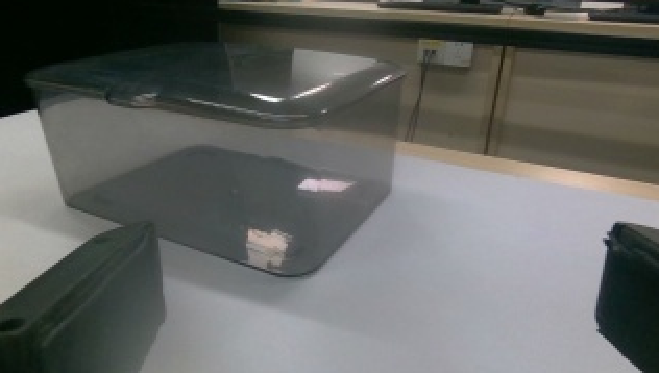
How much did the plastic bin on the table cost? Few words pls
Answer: Can't tell from the photo
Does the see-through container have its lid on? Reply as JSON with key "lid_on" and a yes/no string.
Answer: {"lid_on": "yes"}
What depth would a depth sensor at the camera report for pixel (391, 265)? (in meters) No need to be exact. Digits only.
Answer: 0.28
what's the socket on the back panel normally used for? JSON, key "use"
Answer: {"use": "supplying mains power to plugged-in devices"}
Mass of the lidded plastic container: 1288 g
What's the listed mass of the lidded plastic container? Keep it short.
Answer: 1288 g
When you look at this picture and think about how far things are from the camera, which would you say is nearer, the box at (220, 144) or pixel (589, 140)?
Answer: box at (220, 144)
